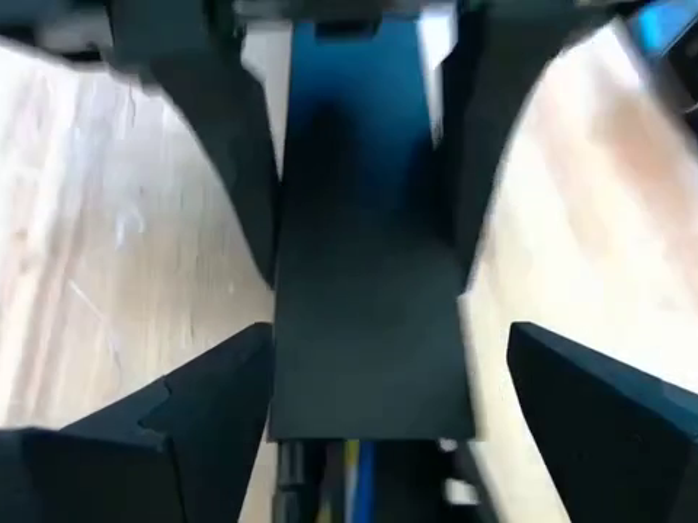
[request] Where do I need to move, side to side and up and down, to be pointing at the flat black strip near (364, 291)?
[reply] 0.004 metres left, then 0.006 metres up
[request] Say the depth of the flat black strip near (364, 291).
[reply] 0.125 metres
